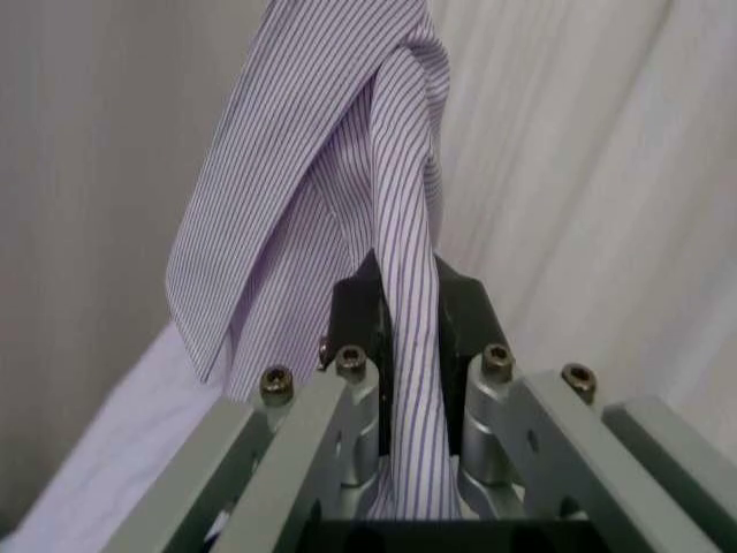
Determine the distance from the surface at (425, 277) to the surface at (402, 189). Just about 0.023 m.
From the camera, how far is the surface at (425, 277)? The depth is 0.112 m.
What's the range from the camera to the surface at (402, 189)? I'd estimate 0.118 m.
I'd like the distance from the camera to the surface at (374, 282). Somewhere near 0.116 m.
